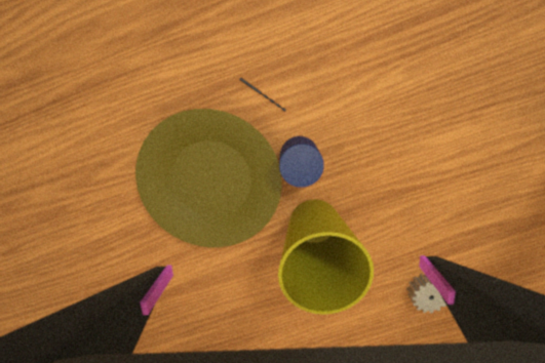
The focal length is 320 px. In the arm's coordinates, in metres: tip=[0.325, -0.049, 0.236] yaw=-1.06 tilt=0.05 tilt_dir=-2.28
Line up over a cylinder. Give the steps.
Cylinder: pixel (301, 162)
Spot straight below the gripper: (288, 162)
Offset right in the picture ≈ 0.013 m
Offset up in the picture ≈ -0.001 m
Picture right, in the arm's axes = (cos(yaw), sin(yaw)) = (cos(-1.06), sin(-1.06)) = (0.489, -0.872)
Picture up, in the arm's axes = (-sin(yaw), cos(yaw)) = (0.872, 0.489)
Move = offset right × picture right + offset up × picture up = 0.013 × (0.489, -0.872) + (-0.001) × (0.872, 0.489) = (0.005, -0.012) m
New position = tip + move = (0.325, -0.049) + (0.005, -0.012) = (0.330, -0.061) m
Distance to move = √(0.005² + (-0.012)²) = 0.013 m
Lined up before the move (within 0.02 m)? 0.013 < 0.02, so yes
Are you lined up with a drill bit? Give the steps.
Drill bit: pixel (260, 92)
Spot straight below the gripper: (288, 162)
Offset right in the picture ≈ -0.025 m
Offset up in the picture ≈ 0.063 m
Picture right, in the arm's axes = (cos(yaw), sin(yaw)) = (cos(-1.06), sin(-1.06)) = (0.489, -0.872)
Picture up, in the arm's axes = (-sin(yaw), cos(yaw)) = (0.872, 0.489)
Move = offset right × picture right + offset up × picture up = -0.025 × (0.489, -0.872) + 0.063 × (0.872, 0.489) = (0.043, 0.053) m
New position = tip + move = (0.325, -0.049) + (0.043, 0.053) = (0.368, 0.004) m
Distance to move = √(0.043² + 0.053²) = 0.068 m
Lined up (within 0.02 m)? 0.068 ≥ 0.02, so no
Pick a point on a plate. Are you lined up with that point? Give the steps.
Plate: pixel (208, 177)
Spot straight below the gripper: (288, 162)
Offset right in the picture ≈ -0.088 m
Offset up in the picture ≈ -0.025 m
Picture right, in the arm's axes = (cos(yaw), sin(yaw)) = (cos(-1.06), sin(-1.06)) = (0.489, -0.872)
Picture up, in the arm's axes = (-sin(yaw), cos(yaw)) = (0.872, 0.489)
Move = offset right × picture right + offset up × picture up = -0.088 × (0.489, -0.872) + (-0.025) × (0.872, 0.489) = (-0.065, 0.065) m
New position = tip + move = (0.325, -0.049) + (-0.065, 0.065) = (0.260, 0.016) m
Distance to move = √((-0.065)² + 0.065²) = 0.092 m
Lined up (within 0.02 m)? 0.092 ≥ 0.02, so no
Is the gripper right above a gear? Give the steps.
Gear: pixel (424, 294)
Spot straight below the gripper: (288, 162)
Offset right in the picture ≈ 0.162 m
Offset up in the picture ≈ -0.181 m
Picture right, in the arm's axes = (cos(yaw), sin(yaw)) = (cos(-1.06), sin(-1.06)) = (0.489, -0.872)
Picture up, in the arm's axes = (-sin(yaw), cos(yaw)) = (0.872, 0.489)
Move = offset right × picture right + offset up × picture up = 0.162 × (0.489, -0.872) + (-0.181) × (0.872, 0.489) = (-0.079, -0.230) m
New position = tip + move = (0.325, -0.049) + (-0.079, -0.230) = (0.246, -0.279) m
Distance to move = √((-0.079)² + (-0.230)²) = 0.243 m
Lined up (within 0.02 m)? 0.243 ≥ 0.02, so no
